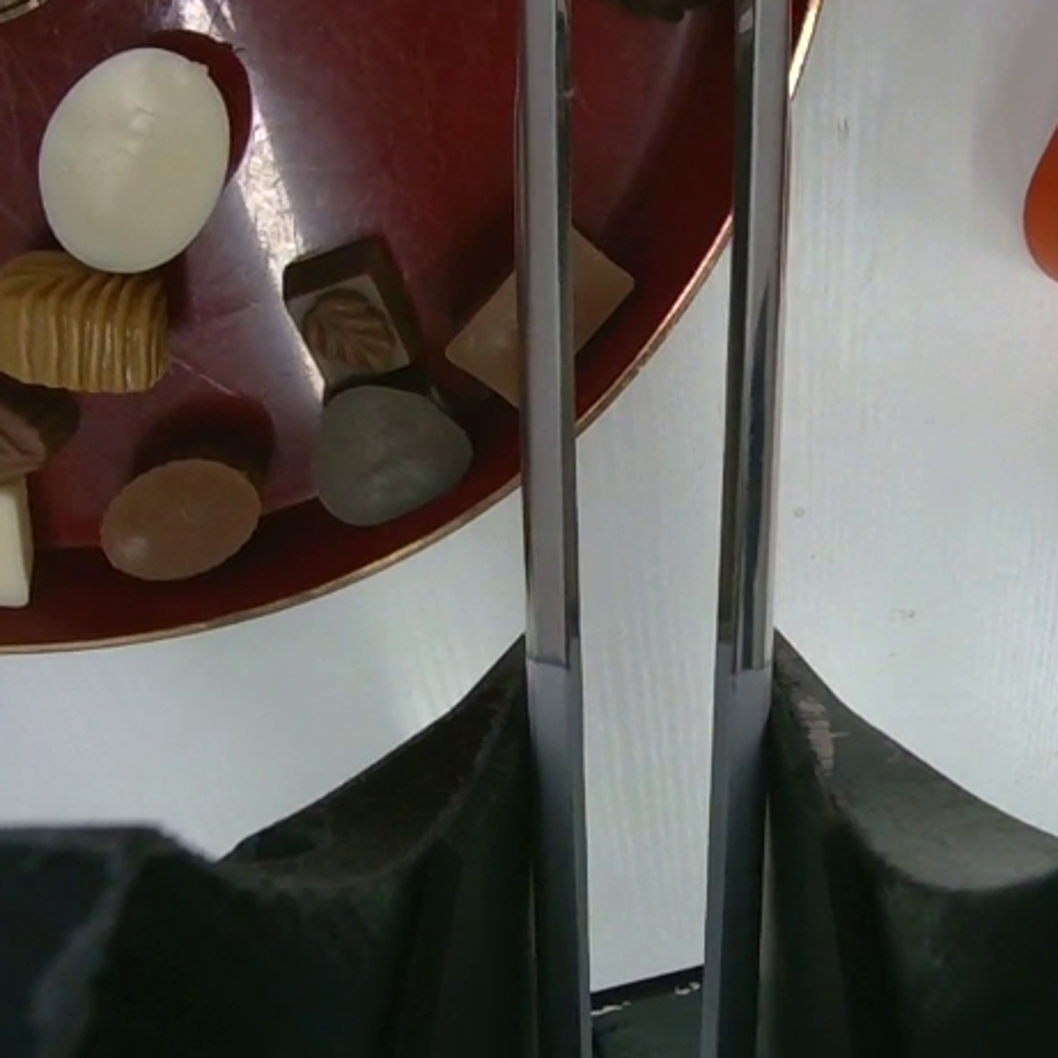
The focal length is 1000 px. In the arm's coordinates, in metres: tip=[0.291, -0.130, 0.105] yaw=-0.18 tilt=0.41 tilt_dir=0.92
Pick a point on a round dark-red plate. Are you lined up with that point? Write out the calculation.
Round dark-red plate: pixel (366, 95)
Spot straight below the gripper: (576, 397)
Error right in the picture ≈ -0.037 m
Error up in the picture ≈ 0.066 m
Picture right, in the arm's axes = (cos(yaw), sin(yaw)) = (cos(-0.18), sin(-0.18)) = (0.984, -0.179)
Picture up, in the arm's axes = (-sin(yaw), cos(yaw)) = (0.179, 0.984)
Move = error right × picture right + error up × picture up = -0.037 × (0.984, -0.179) + 0.066 × (0.179, 0.984) = (-0.025, 0.072) m
New position = tip + move = (0.291, -0.130) + (-0.025, 0.072) = (0.266, -0.058) m
Distance to move = √((-0.025)² + 0.072²) = 0.076 m
Lined up (within 0.02 m)? 0.076 ≥ 0.02, so no
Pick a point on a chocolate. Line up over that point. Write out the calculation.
Chocolate: pixel (79, 324)
Spot straight below the gripper: (576, 397)
Error right in the picture ≈ -0.090 m
Error up in the picture ≈ 0.035 m
Picture right, in the arm's axes = (cos(yaw), sin(yaw)) = (cos(-0.18), sin(-0.18)) = (0.984, -0.179)
Picture up, in the arm's axes = (-sin(yaw), cos(yaw)) = (0.179, 0.984)
Move = error right × picture right + error up × picture up = -0.090 × (0.984, -0.179) + 0.035 × (0.179, 0.984) = (-0.082, 0.051) m
New position = tip + move = (0.291, -0.130) + (-0.082, 0.051) = (0.209, -0.079) m
Distance to move = √((-0.082)² + 0.051²) = 0.097 m
Already lined up (within 0.02 m)? 0.097 ≥ 0.02, so no
